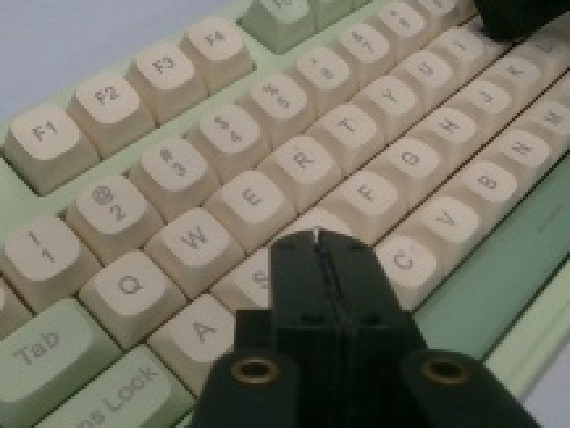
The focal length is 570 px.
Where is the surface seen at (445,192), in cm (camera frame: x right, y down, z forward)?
(4.3, -0.5, 15.7)

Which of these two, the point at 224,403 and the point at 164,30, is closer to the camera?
the point at 224,403

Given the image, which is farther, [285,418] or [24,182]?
[24,182]

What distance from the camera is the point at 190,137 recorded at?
15.2 centimetres

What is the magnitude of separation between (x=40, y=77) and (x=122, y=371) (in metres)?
0.136

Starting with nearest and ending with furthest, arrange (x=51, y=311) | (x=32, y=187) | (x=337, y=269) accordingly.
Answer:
(x=337, y=269)
(x=51, y=311)
(x=32, y=187)

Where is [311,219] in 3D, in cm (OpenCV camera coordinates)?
(0.6, 0.1, 14.3)

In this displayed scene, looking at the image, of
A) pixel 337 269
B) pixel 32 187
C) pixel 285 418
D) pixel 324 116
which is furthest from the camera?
pixel 324 116

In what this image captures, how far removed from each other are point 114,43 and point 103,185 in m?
0.107

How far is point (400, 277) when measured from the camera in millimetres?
136

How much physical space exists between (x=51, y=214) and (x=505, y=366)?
114mm

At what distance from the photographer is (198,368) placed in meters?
0.116

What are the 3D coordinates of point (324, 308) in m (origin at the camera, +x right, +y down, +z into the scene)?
(0.005, 0.013, 0.076)

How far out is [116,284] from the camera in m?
0.124

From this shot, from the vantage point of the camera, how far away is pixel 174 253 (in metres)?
0.130

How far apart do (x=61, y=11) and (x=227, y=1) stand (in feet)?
0.223

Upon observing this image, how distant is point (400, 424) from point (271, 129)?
104mm

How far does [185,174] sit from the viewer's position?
14.2 centimetres

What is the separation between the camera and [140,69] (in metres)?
0.155

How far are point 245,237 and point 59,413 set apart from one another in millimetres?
58

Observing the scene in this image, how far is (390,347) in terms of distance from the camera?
0.074m

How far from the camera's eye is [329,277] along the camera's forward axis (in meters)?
0.083

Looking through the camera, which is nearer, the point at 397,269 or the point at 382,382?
the point at 382,382
